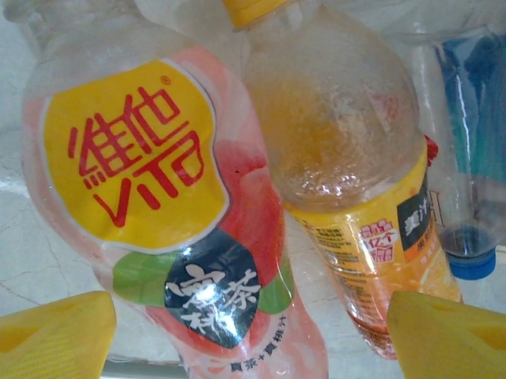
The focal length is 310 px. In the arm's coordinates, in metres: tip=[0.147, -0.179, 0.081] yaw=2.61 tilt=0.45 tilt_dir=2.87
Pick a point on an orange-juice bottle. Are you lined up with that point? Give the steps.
Orange-juice bottle: pixel (348, 174)
Where the gripper would land: (249, 305)
Error right in the image ≈ 0.040 m
Error up in the image ≈ 0.034 m
Image right, in the arm's axes = (cos(yaw), sin(yaw)) = (cos(2.61), sin(2.61)) = (-0.862, 0.507)
Image up, in the arm's axes = (-sin(yaw), cos(yaw)) = (-0.507, -0.862)
Move = error right * image right + error up * image up = 0.040 * (-0.862, 0.507) + 0.034 * (-0.507, -0.862) = (-0.052, -0.009) m
Goal = tip + move = (0.147, -0.179) + (-0.052, -0.009) = (0.095, -0.188) m
Distance to move = sqrt((-0.052)^2 + (-0.009)^2) = 0.053 m
Lined up (within 0.02 m)? 0.053 >= 0.02, so no
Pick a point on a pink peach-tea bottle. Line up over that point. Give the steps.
Pink peach-tea bottle: pixel (158, 197)
Where the gripper would land: (249, 305)
Error right in the image ≈ -0.024 m
Error up in the image ≈ 0.041 m
Image right, in the arm's axes = (cos(yaw), sin(yaw)) = (cos(2.61), sin(2.61)) = (-0.862, 0.507)
Image up, in the arm's axes = (-sin(yaw), cos(yaw)) = (-0.507, -0.862)
Move = error right * image right + error up * image up = -0.024 * (-0.862, 0.507) + 0.041 * (-0.507, -0.862) = (0.000, -0.048) m
Goal = tip + move = (0.147, -0.179) + (0.000, -0.048) = (0.147, -0.227) m
Distance to move = sqrt(0.000^2 + (-0.048)^2) = 0.048 m
Lined up already (within 0.02 m)? 0.048 >= 0.02, so no
